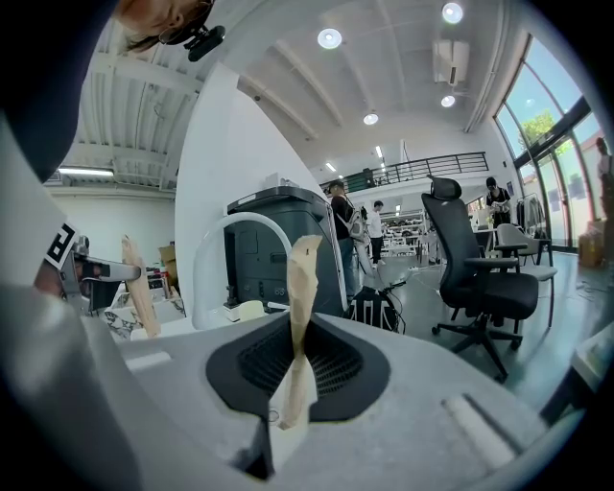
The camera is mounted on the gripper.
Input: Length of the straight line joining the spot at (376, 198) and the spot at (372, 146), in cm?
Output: 208.0 cm or so.
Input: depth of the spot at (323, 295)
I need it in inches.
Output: The spot at (323, 295) sits about 27.7 in away.
